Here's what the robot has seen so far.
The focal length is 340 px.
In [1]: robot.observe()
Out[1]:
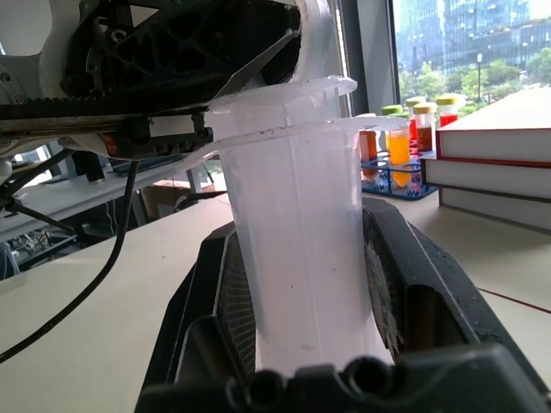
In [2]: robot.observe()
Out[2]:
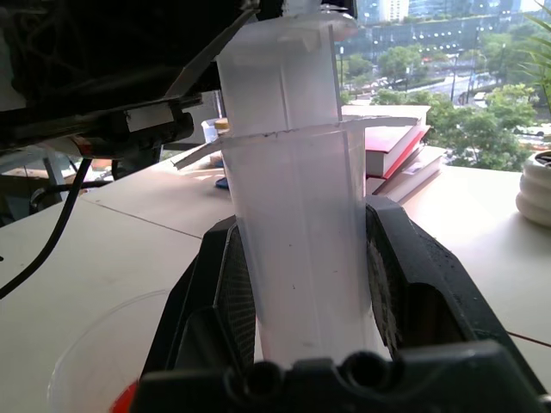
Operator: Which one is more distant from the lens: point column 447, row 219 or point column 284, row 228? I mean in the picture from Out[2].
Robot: That would be point column 447, row 219.
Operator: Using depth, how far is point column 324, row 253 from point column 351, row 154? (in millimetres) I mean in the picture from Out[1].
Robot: Looks like 24 millimetres.
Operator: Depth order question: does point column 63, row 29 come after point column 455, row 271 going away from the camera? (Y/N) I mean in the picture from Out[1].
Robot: Y
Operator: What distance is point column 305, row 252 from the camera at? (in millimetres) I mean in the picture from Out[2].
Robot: Roughly 83 millimetres.
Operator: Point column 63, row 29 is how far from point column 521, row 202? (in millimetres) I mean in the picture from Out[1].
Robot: Roughly 418 millimetres.
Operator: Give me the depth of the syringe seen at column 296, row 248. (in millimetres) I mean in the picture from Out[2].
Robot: Its depth is about 83 millimetres.
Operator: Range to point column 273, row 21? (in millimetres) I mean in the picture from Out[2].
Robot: 73 millimetres.
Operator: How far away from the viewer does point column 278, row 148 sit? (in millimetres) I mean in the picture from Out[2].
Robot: Somewhere near 77 millimetres.
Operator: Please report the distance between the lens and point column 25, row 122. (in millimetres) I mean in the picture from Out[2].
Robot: Roughly 82 millimetres from the viewpoint.
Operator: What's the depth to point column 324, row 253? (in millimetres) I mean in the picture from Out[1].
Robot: Estimated at 80 millimetres.
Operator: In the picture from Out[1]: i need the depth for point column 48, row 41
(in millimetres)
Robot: I'd say 135 millimetres.
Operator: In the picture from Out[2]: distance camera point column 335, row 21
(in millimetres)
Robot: Close to 73 millimetres.
